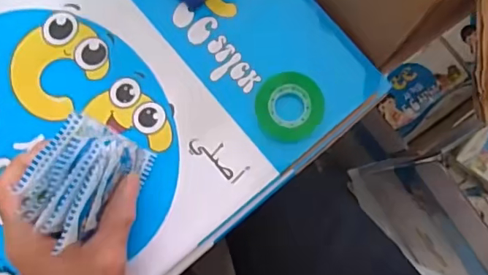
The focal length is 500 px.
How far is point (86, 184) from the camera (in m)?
0.345
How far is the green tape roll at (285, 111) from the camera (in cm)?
41.3
